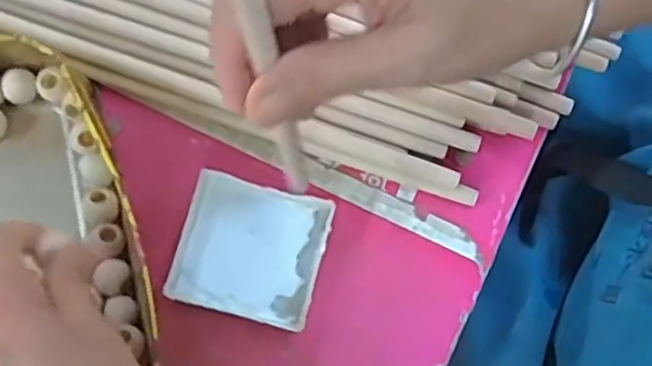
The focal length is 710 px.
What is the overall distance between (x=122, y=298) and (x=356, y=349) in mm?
126

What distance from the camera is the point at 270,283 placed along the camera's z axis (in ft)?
1.269

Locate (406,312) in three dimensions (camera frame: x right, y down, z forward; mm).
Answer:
(44, 71, 387)

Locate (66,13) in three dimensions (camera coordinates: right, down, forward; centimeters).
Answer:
(-14.7, -9.6, 40.0)

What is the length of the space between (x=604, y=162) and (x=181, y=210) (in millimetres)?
268

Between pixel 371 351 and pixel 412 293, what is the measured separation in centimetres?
3.9

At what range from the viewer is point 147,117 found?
403 millimetres

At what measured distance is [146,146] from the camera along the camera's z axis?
39.3cm

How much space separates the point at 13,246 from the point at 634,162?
1.205 feet

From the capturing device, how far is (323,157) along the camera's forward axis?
0.402 meters

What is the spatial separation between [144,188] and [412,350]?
0.169m

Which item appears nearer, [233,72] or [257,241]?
[233,72]

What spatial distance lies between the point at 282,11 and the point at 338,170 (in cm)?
16.8

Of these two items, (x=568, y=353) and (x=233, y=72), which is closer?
(x=233, y=72)

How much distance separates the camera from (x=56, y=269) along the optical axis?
12.55 inches

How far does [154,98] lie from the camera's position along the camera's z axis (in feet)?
1.313

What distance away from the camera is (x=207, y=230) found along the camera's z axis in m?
0.386

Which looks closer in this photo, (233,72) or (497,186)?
(233,72)

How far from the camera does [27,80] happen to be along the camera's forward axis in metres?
0.390

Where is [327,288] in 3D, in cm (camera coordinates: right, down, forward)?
(0.1, 5.8, 38.6)

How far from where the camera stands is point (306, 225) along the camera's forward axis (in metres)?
0.391
